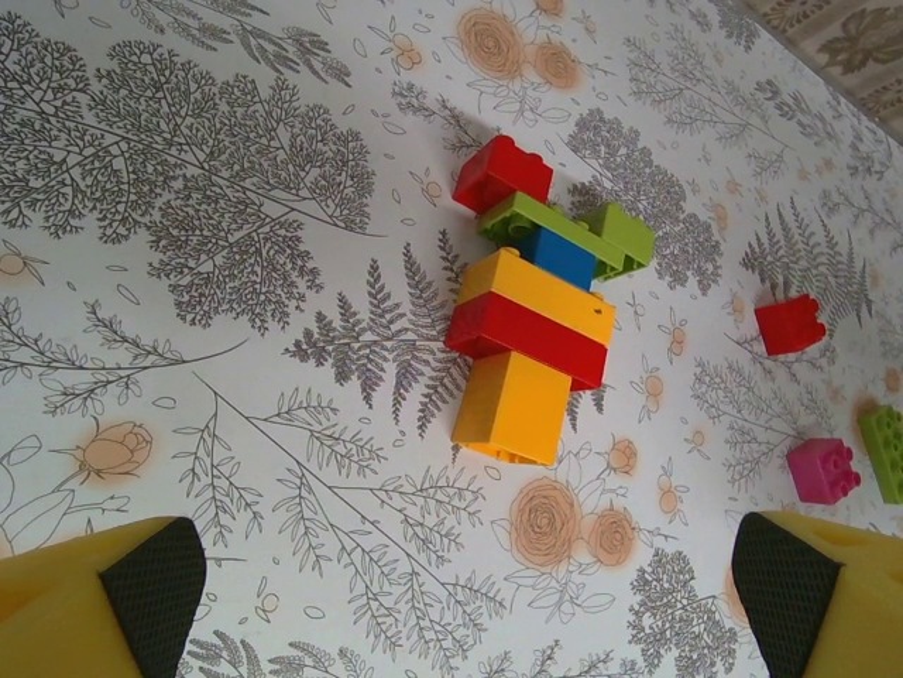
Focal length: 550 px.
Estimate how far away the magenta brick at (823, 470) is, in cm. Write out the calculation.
True span ≈ 3.8 cm
Opposite edges: (814, 439), (834, 503)
Span in pixels = √((834 − 814)² + (503 − 439)²) = 67 px
Distance = focal length × true span / span in pixels = 550 × 3.8 / 67 = 31.2 cm
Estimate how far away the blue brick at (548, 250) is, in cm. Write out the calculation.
True span ≈ 3.5 cm
Opposite edges: (523, 237), (593, 274)
Span in pixels = √((593 − 523)² + (274 − 237)²) = 79 px
Distance = focal length × true span / span in pixels = 550 × 3.5 / 79 = 24.4 cm
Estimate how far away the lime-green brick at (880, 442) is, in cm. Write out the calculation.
True span ≈ 5.7 cm
Opposite edges: (880, 407), (880, 488)
Span in pixels = 488 − 407 = 81 px
Distance = focal length × true span / span in pixels = 550 × 5.7 / 81 = 38.7 cm
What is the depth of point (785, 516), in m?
0.085
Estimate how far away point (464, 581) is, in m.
0.228
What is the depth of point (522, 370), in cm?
22.0
